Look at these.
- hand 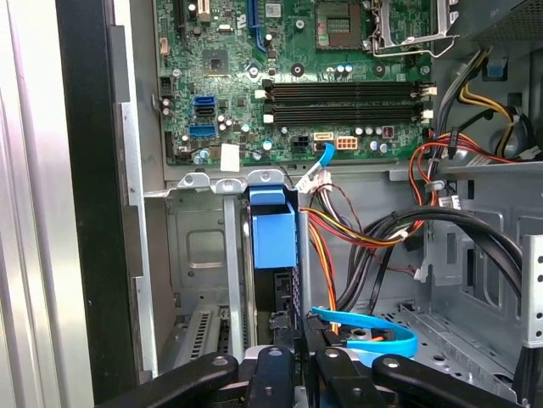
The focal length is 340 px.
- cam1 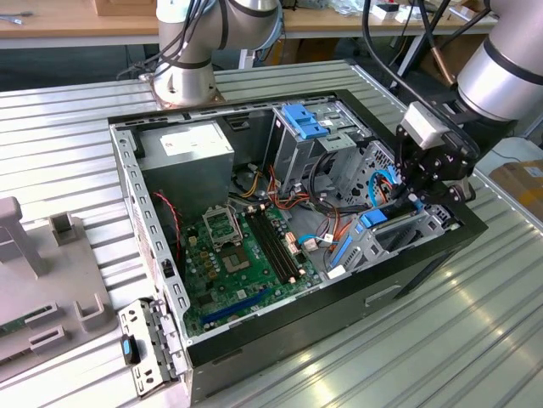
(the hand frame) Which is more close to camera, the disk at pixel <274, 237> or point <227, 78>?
disk at pixel <274, 237>
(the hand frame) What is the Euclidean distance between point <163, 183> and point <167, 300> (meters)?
0.101
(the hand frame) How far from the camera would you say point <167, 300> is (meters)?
0.280
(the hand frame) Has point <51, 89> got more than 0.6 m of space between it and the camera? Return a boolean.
False
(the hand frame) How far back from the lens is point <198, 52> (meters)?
0.292
